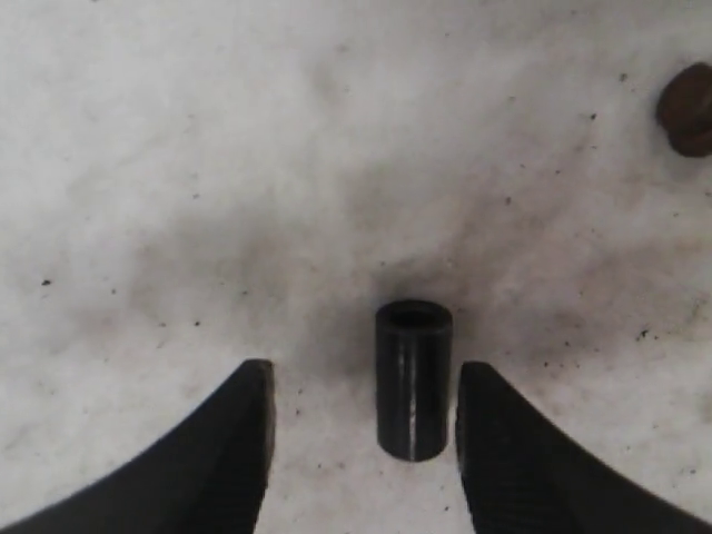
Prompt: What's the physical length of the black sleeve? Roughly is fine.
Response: about 4 centimetres

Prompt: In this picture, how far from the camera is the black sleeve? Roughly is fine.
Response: about 12 centimetres

